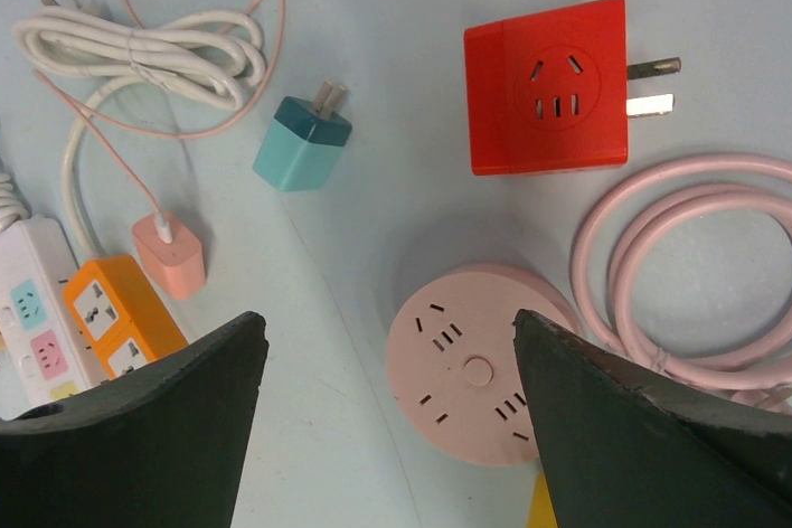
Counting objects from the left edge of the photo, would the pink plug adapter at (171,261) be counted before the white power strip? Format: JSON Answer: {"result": "no"}
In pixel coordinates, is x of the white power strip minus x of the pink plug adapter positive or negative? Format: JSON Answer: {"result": "negative"}
